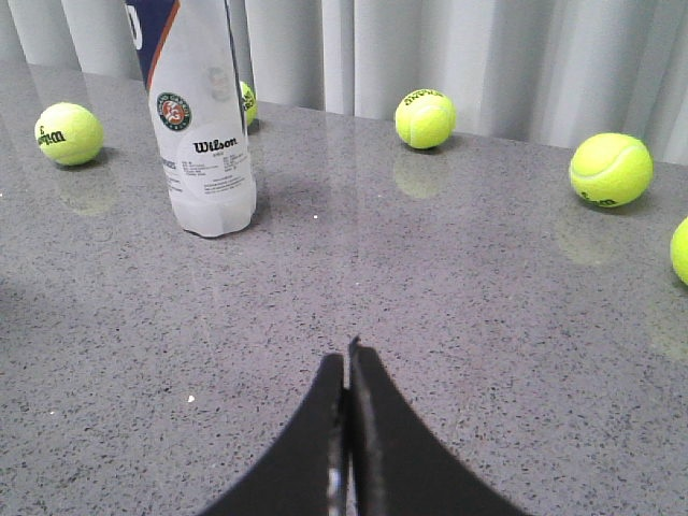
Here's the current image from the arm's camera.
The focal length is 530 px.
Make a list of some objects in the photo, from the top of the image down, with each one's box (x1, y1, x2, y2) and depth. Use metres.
yellow tennis ball: [241, 81, 257, 126], 0.647 m
yellow tennis ball: [395, 89, 456, 149], 0.585 m
yellow tennis ball: [34, 102, 104, 166], 0.564 m
yellow tennis ball: [569, 133, 654, 207], 0.469 m
yellow tennis ball: [670, 218, 688, 284], 0.392 m

